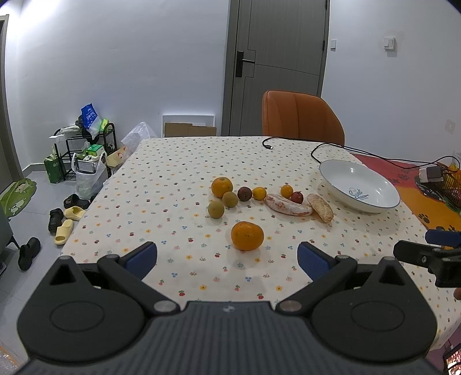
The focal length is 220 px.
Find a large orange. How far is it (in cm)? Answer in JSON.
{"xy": [247, 236], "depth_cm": 27.3}
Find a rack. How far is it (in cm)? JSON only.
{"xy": [112, 131], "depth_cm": 169.8}
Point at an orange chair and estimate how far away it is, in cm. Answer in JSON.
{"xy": [301, 117], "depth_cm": 87.1}
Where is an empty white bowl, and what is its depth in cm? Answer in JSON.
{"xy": [359, 186], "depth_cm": 45.9}
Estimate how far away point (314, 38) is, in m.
1.44
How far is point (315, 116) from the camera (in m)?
0.88
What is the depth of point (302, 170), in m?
0.51
